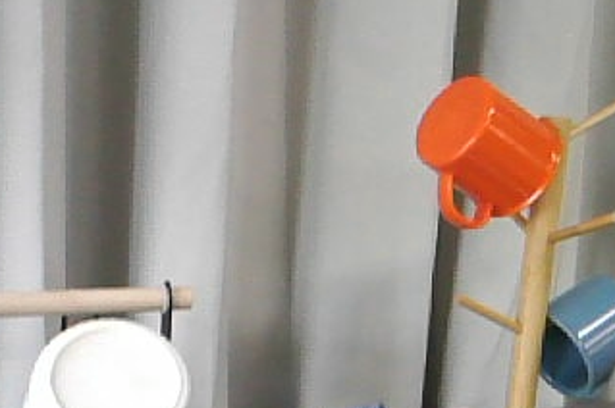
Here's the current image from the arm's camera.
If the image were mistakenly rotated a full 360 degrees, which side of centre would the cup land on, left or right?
right
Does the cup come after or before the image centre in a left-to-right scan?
after
